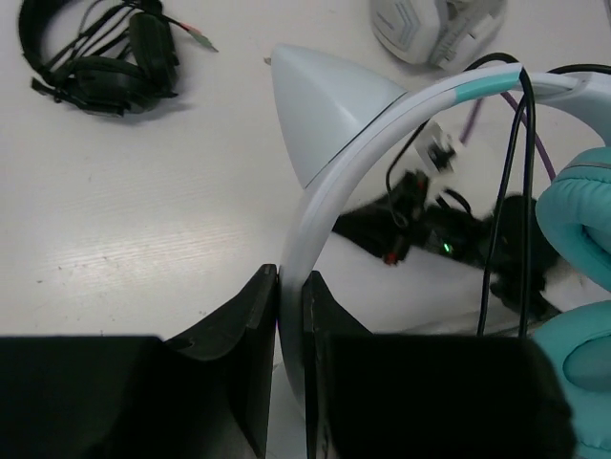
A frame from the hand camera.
Prompt: distance camera the point at column 294, row 35
I need it in cm. Number only.
Response: 51

Prompt: camera to the point at column 584, row 144 distance pls
I need it in cm. Number only.
Response: 57

Prompt: Give me the depth of the point at column 4, row 311. I need it in cm. Number only.
Response: 42

Prompt: How far from the point at column 89, row 302 is the point at column 584, row 144, in cm? Number only.
Response: 73

